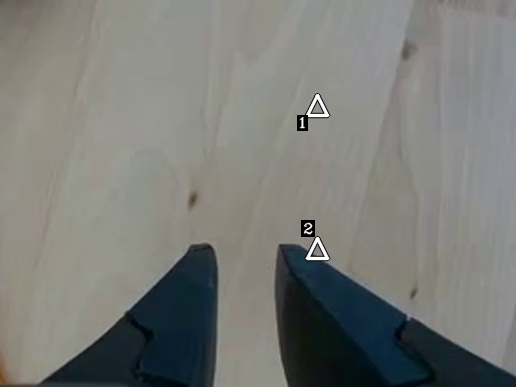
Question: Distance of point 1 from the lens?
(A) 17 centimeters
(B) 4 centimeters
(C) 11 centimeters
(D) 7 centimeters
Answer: A

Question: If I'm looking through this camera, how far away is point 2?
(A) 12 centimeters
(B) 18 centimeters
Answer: B

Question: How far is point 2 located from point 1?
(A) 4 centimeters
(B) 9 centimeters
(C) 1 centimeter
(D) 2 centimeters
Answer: A

